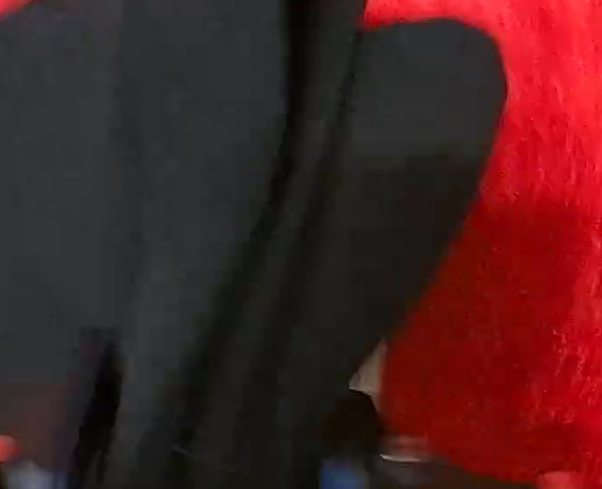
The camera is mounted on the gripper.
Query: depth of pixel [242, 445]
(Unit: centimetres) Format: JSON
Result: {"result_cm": 9.4}
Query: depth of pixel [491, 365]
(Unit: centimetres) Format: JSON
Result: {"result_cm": 11.8}
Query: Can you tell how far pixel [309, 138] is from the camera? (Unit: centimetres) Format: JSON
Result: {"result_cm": 10.1}
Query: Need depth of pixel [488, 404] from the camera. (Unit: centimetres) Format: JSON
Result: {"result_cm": 11.8}
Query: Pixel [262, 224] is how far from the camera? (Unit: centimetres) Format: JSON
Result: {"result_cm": 9.8}
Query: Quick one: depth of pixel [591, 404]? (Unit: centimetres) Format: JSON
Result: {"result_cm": 11.0}
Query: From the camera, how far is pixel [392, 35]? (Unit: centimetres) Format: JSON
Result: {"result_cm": 11.0}
